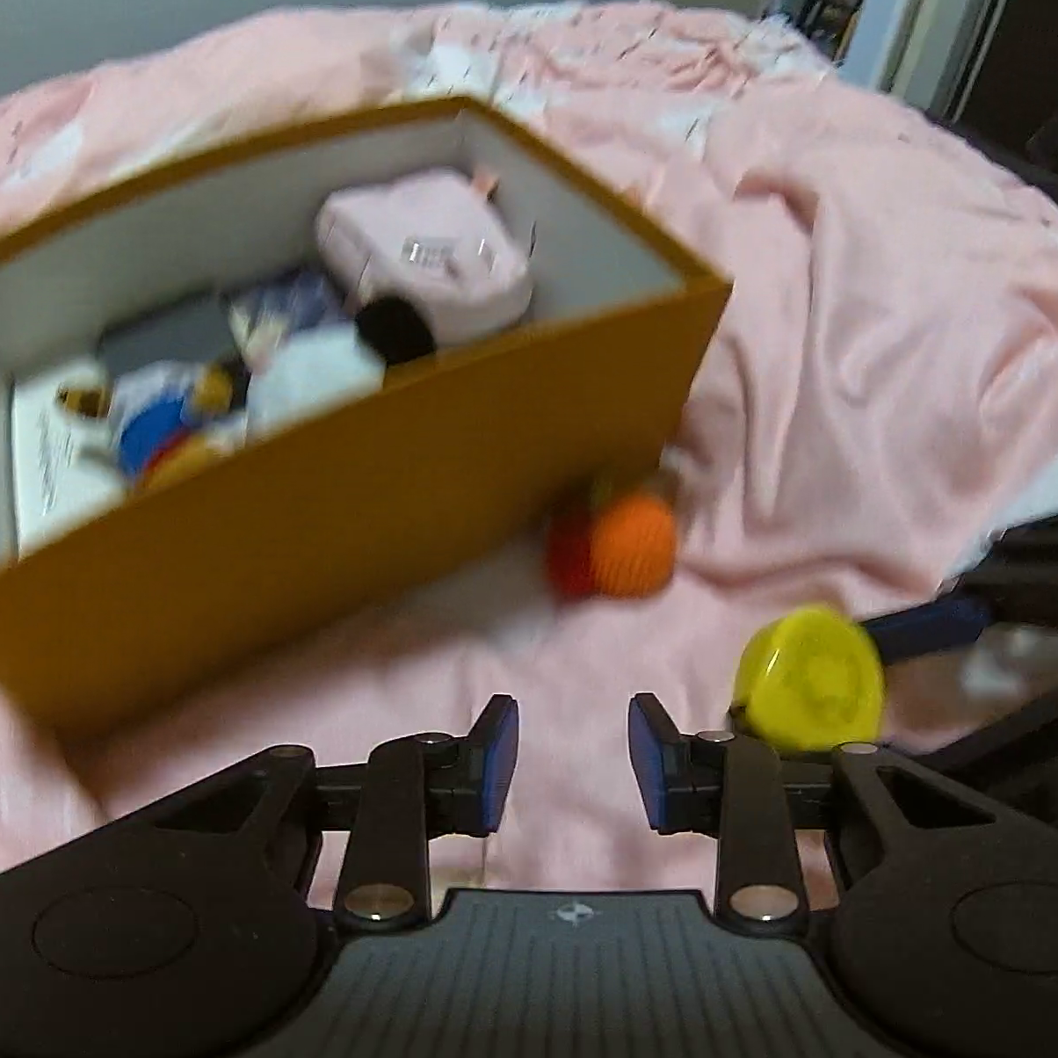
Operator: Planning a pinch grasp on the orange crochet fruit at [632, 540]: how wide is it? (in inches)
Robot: 1.4 in
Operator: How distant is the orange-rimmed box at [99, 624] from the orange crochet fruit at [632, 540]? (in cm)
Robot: 20.0 cm
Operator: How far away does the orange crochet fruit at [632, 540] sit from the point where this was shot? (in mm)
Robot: 266 mm
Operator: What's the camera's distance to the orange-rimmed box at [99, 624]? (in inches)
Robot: 6.4 in
